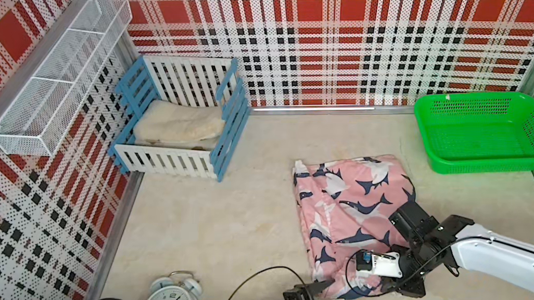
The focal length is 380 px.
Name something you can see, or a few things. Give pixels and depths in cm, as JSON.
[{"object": "green plastic basket", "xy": [482, 132], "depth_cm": 119.5}, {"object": "beige folded towel", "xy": [161, 121], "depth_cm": 114.0}, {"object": "blue and white slatted crate", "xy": [180, 113], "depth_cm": 117.5}, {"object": "white wire mesh shelf", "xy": [38, 116], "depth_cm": 70.5}]
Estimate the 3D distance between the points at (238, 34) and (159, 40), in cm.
23.2
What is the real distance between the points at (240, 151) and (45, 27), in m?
0.552
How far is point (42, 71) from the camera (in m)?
0.724
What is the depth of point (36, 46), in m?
0.763
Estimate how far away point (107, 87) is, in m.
1.026
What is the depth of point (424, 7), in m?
1.014
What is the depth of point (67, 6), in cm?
85.6
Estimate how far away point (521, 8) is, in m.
1.003
